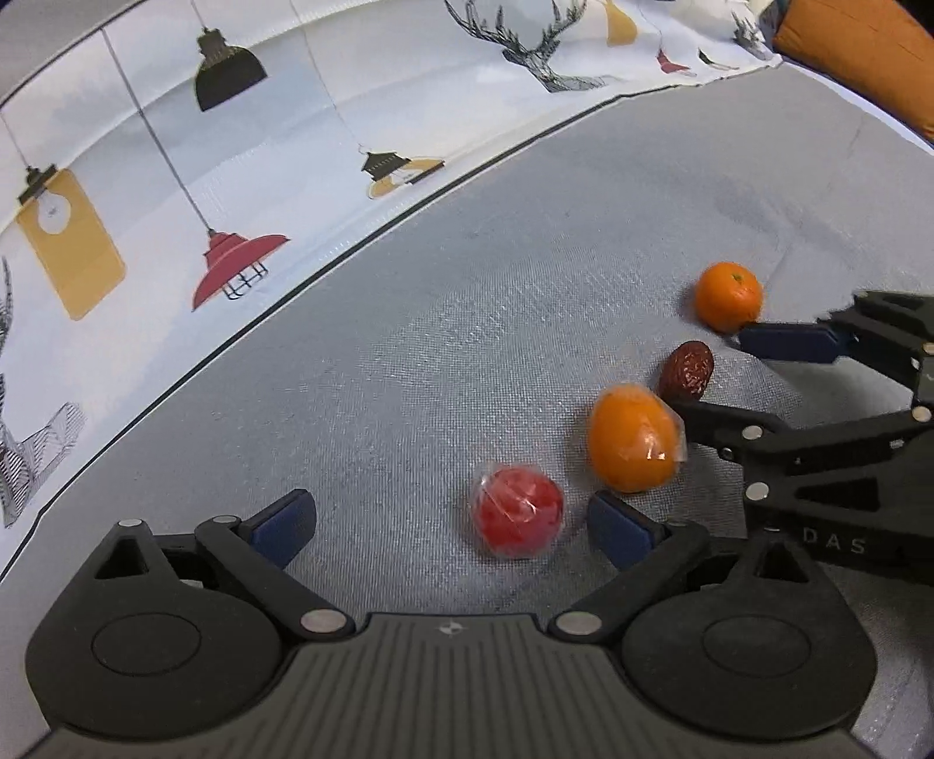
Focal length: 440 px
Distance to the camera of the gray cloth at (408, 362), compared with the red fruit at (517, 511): farther.
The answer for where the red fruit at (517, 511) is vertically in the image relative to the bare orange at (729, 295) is down.
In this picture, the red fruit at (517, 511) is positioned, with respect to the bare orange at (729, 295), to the left.
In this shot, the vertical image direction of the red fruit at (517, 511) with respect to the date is down.
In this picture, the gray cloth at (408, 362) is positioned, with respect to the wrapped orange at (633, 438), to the left.
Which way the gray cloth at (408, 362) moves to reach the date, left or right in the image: right.
